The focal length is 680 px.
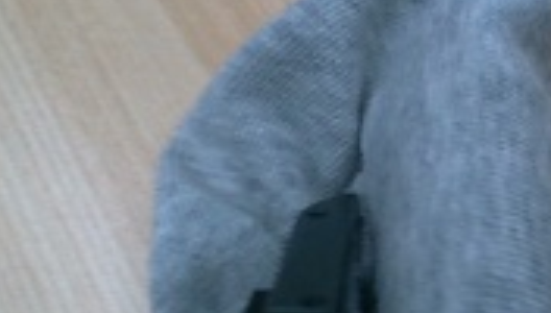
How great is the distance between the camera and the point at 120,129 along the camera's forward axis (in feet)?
0.483

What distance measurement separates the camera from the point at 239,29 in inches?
5.97

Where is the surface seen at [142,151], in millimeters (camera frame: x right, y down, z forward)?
(-26, -1, 143)

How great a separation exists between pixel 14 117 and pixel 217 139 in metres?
0.065

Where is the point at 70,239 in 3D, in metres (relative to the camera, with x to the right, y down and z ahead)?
(-0.038, 0.016, 0.138)

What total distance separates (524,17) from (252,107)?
0.144 ft

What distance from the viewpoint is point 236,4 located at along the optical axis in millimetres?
155

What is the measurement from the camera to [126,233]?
0.135 metres

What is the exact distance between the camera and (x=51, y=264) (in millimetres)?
136

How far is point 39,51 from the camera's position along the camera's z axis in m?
0.163

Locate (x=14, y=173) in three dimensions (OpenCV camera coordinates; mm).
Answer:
(-52, 4, 149)

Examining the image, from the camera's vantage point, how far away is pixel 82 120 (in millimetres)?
151

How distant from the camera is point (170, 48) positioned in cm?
15.4

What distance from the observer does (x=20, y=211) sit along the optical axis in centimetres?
14.4

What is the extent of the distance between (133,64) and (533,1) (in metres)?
0.091

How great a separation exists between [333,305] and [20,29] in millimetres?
124

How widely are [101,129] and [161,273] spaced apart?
5.6cm
